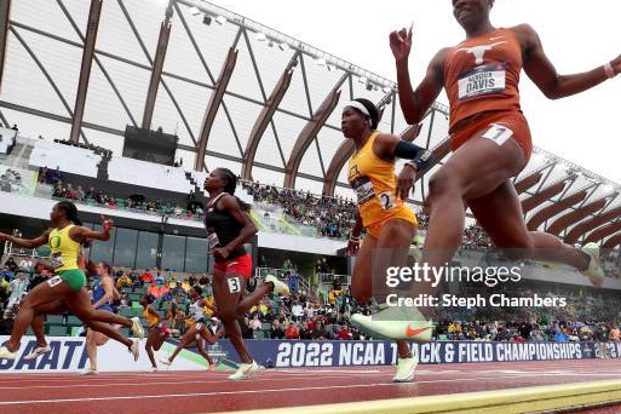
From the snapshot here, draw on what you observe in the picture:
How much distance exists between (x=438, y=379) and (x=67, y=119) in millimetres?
26538

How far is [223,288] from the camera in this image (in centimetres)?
470

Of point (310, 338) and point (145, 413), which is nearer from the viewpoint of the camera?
point (145, 413)

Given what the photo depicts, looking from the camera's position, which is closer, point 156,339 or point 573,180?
point 156,339

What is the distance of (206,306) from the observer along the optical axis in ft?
37.8

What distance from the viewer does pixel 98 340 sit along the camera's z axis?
7574 millimetres

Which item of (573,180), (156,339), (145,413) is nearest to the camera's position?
(145,413)

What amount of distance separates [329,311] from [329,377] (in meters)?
13.9

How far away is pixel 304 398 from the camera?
1908 mm

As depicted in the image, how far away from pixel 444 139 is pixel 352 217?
9.26m

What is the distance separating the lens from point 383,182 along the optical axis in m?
3.49

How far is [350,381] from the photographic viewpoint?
3.21 meters

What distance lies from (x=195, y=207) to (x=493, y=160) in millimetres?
22185

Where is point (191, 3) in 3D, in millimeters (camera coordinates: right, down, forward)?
(-5972, -10266, 24347)

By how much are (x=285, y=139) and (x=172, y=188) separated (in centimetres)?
924

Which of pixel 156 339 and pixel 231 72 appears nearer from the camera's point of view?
pixel 156 339

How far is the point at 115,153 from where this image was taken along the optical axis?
85.9ft

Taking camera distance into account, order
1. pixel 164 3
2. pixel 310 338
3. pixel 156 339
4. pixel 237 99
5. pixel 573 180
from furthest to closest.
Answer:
pixel 573 180
pixel 237 99
pixel 164 3
pixel 310 338
pixel 156 339

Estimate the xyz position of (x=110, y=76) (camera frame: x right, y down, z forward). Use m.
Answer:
(-10.33, -6.73, 25.01)

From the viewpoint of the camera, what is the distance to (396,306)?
7.91ft

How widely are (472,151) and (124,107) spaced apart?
2641 centimetres

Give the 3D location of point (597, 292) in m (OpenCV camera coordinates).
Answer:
(18.28, 5.43, 31.31)

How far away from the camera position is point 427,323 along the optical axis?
2.34 meters
